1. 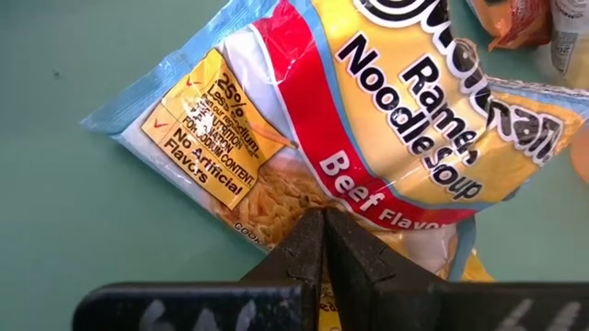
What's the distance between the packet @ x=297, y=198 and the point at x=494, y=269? I'd say 5.4 inches.
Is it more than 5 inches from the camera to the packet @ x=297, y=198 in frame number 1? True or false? False.
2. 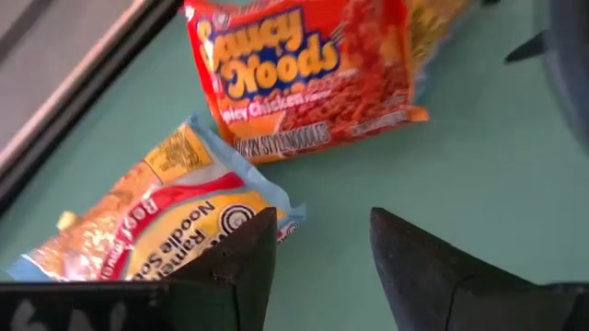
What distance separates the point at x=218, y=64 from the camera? It's roughly 7.4 inches from the lens.
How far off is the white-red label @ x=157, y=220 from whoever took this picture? 7.1 inches.
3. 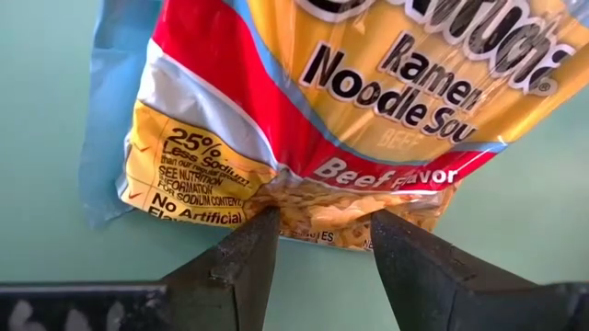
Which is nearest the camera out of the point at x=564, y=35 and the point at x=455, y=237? That would be the point at x=564, y=35.
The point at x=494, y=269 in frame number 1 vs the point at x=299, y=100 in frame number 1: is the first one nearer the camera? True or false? False.
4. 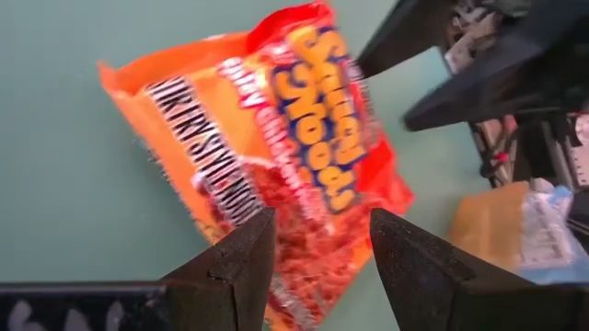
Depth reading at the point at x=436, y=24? About 7.3 inches.
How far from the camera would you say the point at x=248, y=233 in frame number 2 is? Depth: 3.2 inches.
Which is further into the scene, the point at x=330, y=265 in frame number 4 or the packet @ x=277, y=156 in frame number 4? The point at x=330, y=265 in frame number 4 is the farther one.
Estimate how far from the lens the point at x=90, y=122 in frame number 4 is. It's 4.6 inches away.
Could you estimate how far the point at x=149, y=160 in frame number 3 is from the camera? I'd estimate 3.5 inches.
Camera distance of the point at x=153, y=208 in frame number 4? 5.0 inches.
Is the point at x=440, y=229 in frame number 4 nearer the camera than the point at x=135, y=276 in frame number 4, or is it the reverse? The point at x=135, y=276 in frame number 4 is closer.
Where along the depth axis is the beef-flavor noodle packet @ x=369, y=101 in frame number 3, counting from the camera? I'd say 2.6 inches.
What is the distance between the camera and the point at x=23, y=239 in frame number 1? I'd say 3.4 inches.
